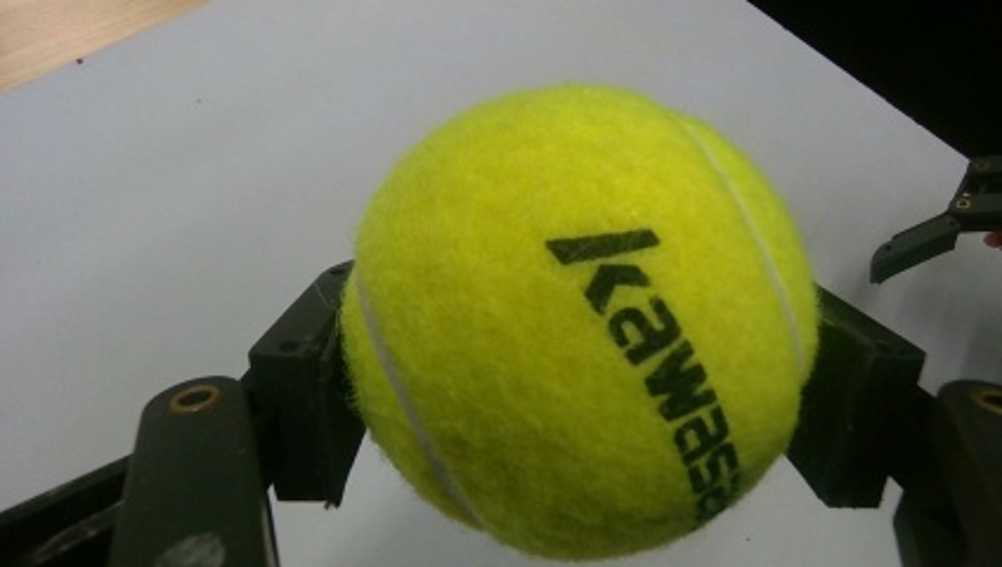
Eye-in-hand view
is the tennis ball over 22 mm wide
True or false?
true
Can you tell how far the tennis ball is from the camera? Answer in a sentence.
In this image, the depth of the tennis ball is roughly 41 mm.
